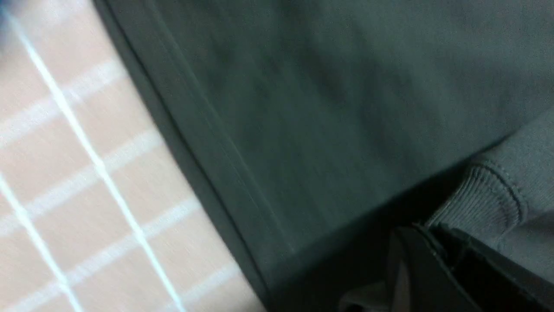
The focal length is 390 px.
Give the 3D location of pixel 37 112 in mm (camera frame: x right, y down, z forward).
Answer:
(-126, -26, 206)

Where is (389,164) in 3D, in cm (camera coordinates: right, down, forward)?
(6.1, 0.2, 21.8)

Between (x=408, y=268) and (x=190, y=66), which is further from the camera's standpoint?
(x=190, y=66)

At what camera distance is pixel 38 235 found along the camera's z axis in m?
0.206

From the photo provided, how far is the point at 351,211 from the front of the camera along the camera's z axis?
21.6cm

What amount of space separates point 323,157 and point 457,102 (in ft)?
0.263

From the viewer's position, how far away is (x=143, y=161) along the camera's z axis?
8.26 inches

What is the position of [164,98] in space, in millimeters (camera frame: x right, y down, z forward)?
(-61, -33, 208)

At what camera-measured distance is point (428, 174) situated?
219 mm

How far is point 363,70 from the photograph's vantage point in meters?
0.216

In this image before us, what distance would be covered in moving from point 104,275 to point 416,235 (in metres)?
0.169

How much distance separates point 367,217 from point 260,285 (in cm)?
6.9

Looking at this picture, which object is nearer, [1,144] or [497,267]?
[497,267]

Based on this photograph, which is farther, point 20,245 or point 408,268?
point 20,245

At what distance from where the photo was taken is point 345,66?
215 mm

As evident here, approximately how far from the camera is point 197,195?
0.210 metres

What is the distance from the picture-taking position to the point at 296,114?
0.214 metres

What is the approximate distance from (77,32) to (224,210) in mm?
122

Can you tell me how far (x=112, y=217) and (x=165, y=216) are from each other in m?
0.027

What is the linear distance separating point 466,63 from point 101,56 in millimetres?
199

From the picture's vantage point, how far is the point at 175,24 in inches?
8.17
